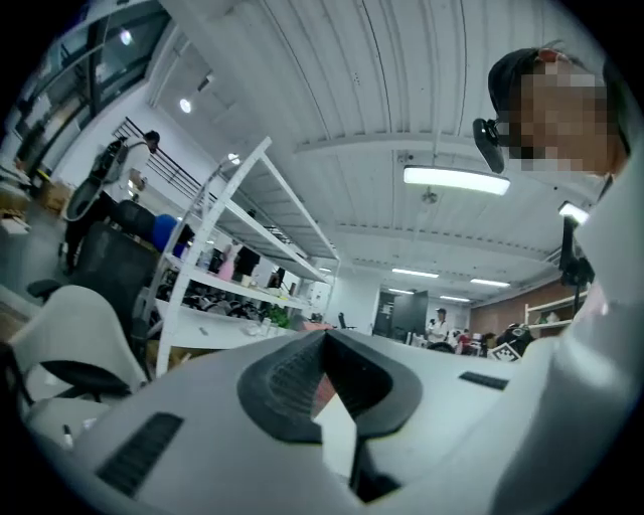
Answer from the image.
the depth at point 353,167? Round it.
1.9 m

From point 302,137, how far is point 353,167? Round it.
0.8 m

Does point 313,282 fall at a range of less than 1.1 m from the camera?
No

How much farther from the viewer is point 457,266 than point 421,193? Round it.
1.4 m

